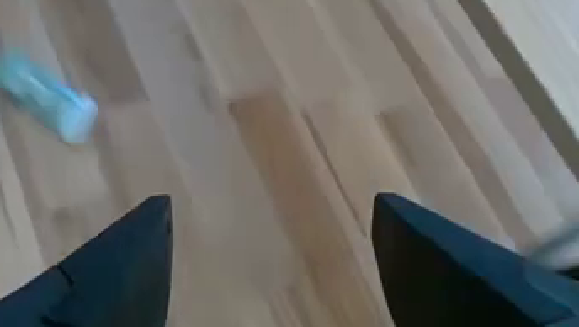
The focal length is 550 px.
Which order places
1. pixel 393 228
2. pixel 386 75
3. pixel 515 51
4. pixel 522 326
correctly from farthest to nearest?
pixel 386 75 > pixel 515 51 > pixel 393 228 > pixel 522 326

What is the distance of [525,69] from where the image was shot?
0.225 metres

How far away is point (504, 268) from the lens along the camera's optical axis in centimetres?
7.7

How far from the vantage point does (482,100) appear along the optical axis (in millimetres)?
401

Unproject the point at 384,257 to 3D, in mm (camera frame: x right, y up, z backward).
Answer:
(17, -17, -104)

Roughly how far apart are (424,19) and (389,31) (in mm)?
33

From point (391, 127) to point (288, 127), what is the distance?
0.071 metres

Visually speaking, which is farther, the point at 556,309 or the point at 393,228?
the point at 393,228

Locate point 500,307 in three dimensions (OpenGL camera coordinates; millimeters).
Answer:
(25, -17, -70)

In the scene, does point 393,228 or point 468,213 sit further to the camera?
point 468,213

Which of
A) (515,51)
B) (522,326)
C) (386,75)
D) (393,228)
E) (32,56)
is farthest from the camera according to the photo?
(386,75)

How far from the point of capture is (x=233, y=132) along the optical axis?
0.342 metres

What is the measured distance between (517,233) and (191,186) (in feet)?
0.695

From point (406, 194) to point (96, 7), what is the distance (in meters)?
0.236

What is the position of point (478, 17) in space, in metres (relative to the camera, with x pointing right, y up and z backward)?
(0.079, 0.062, -0.235)

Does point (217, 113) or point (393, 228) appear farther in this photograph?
point (217, 113)

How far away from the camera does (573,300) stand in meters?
0.069

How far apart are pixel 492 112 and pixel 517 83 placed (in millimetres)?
176

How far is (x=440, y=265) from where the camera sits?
0.084 meters

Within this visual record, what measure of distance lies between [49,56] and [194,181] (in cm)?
12.1

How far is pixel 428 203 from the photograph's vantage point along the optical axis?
0.362 meters

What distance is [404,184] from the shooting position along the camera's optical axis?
36.2 centimetres

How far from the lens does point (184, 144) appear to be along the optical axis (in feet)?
1.084
